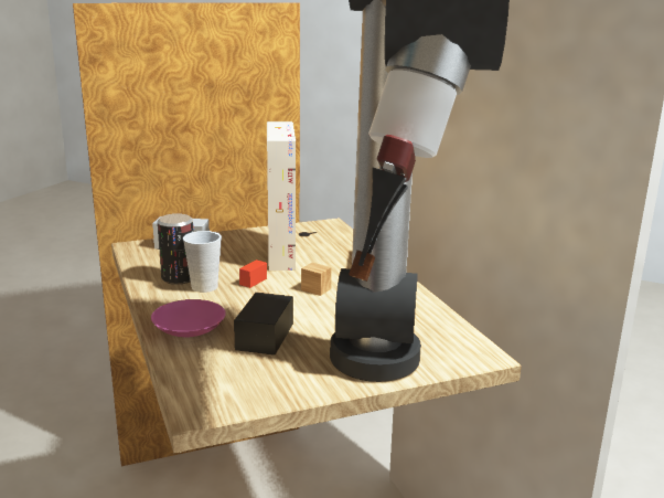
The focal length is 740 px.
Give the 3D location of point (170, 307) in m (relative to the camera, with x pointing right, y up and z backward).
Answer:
(-0.276, -0.100, -1.252)

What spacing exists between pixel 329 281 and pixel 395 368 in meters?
0.335

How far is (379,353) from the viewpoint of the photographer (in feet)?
3.560

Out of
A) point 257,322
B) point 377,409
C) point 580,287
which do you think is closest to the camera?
point 377,409

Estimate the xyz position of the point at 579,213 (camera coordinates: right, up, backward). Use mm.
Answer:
(416, 59, -1238)

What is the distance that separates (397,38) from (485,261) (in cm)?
88.1

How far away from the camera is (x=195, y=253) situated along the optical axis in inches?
52.11

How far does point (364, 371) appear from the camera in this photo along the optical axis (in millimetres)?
1071

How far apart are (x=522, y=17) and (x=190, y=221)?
70.6 cm

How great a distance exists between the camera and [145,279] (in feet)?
4.622

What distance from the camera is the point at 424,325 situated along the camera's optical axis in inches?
49.30

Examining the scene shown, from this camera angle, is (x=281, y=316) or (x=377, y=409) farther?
(x=281, y=316)

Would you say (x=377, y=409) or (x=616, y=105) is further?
(x=616, y=105)

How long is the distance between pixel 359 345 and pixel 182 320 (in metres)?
0.328

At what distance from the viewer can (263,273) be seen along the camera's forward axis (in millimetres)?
1406

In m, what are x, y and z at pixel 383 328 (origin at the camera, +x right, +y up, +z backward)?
(0.074, -0.115, -1.062)

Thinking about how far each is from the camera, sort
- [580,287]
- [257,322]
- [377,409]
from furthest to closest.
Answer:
[580,287] > [257,322] > [377,409]

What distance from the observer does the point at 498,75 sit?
4.625 ft

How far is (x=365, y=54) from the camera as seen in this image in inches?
39.45

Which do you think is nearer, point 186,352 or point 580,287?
point 186,352

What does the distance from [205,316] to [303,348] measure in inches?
7.68

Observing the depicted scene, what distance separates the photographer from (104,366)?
2.699 m

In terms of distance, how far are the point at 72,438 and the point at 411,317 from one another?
1.618 m
